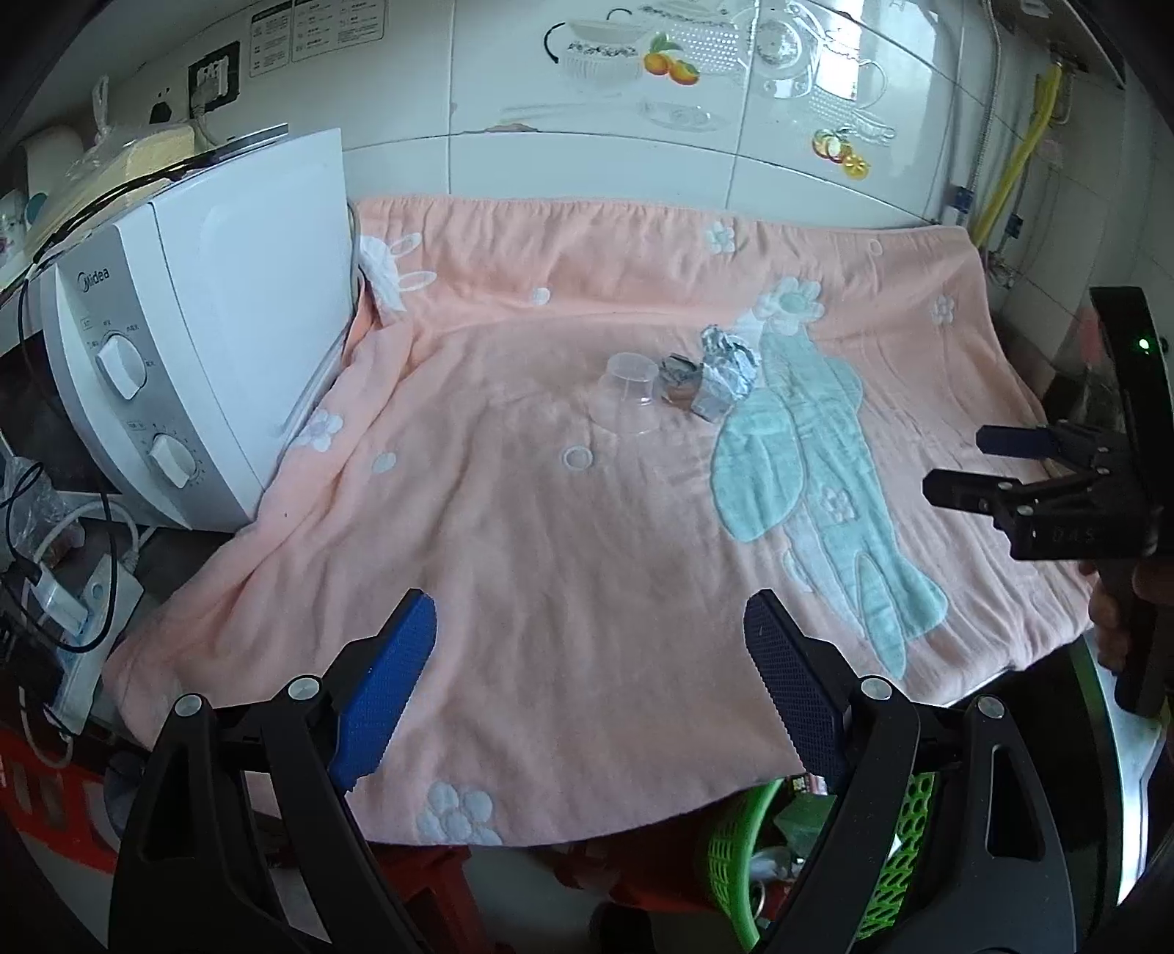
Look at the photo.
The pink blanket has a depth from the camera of 23.4 cm.
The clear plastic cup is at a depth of 40.5 cm.
